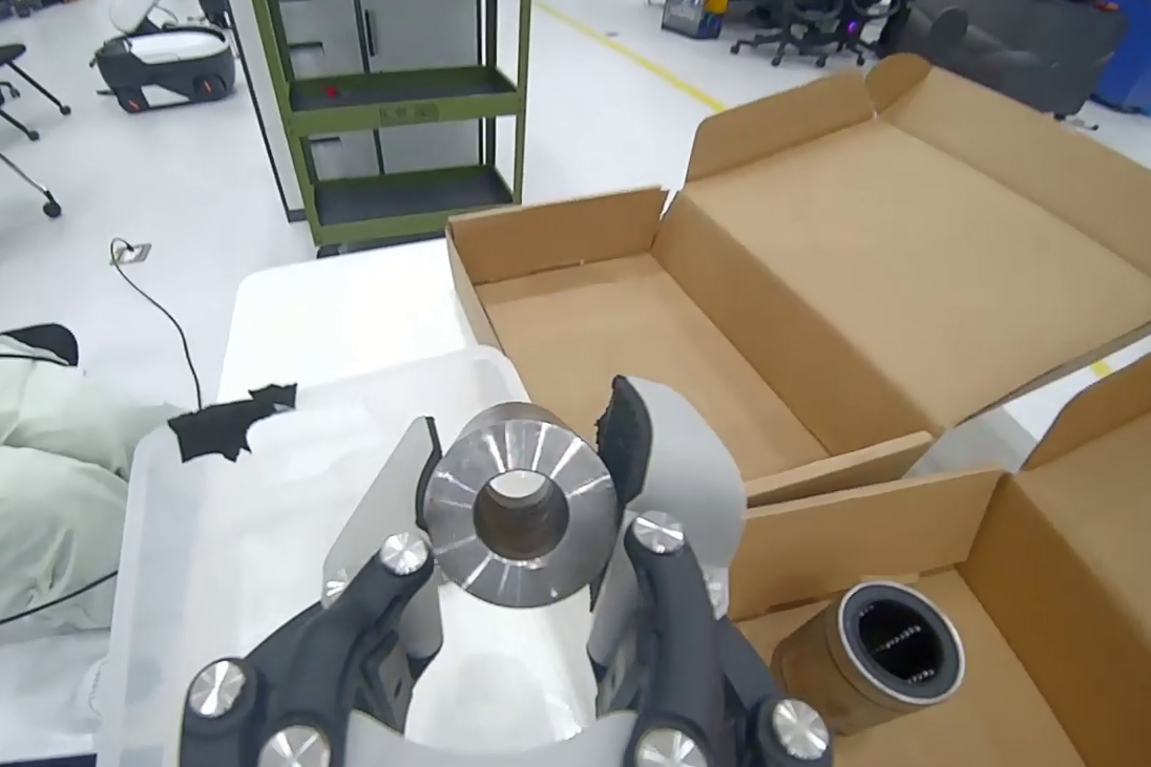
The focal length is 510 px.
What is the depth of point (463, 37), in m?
1.442
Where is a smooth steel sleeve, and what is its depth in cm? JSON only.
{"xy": [509, 551], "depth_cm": 10.6}
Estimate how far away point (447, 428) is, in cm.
31.2
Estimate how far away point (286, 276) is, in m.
0.505
